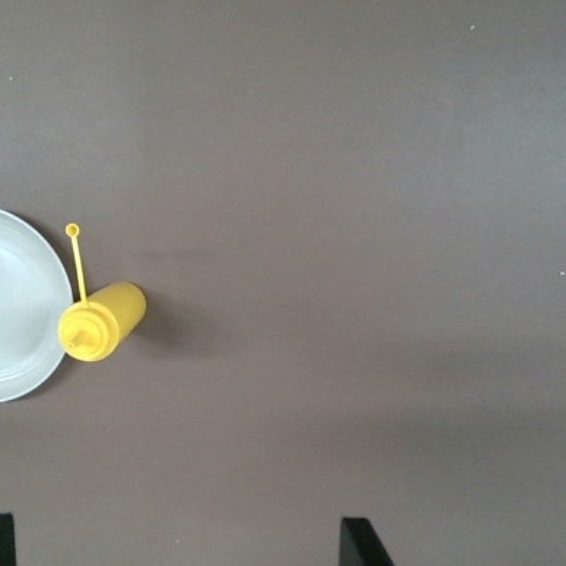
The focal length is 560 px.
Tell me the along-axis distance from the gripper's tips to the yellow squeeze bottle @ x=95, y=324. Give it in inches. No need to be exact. 10 inches
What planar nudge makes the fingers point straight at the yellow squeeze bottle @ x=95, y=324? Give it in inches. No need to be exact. 3 inches left; 1 inch up
